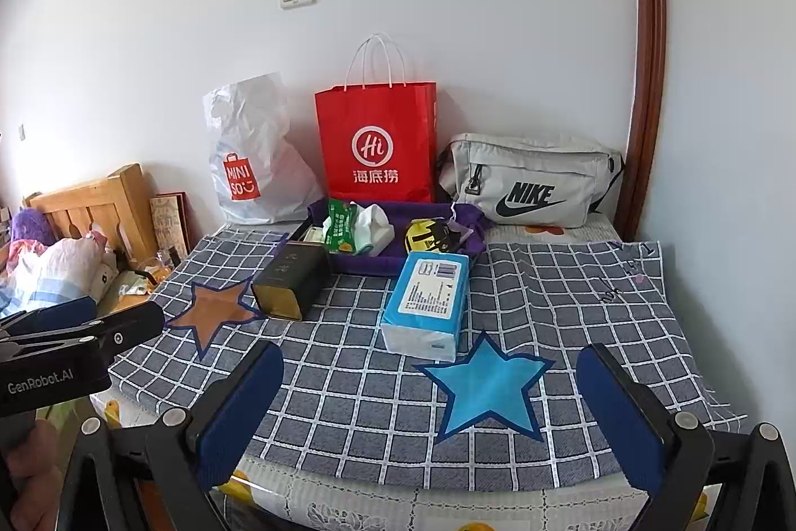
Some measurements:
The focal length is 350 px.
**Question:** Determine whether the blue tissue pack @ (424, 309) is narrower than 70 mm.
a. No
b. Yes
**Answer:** a. No

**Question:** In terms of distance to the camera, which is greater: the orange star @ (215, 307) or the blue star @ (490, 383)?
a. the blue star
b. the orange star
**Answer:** b. the orange star

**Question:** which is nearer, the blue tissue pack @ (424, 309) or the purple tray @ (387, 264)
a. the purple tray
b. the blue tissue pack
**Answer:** b. the blue tissue pack

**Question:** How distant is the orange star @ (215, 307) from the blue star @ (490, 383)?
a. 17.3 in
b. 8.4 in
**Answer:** a. 17.3 in

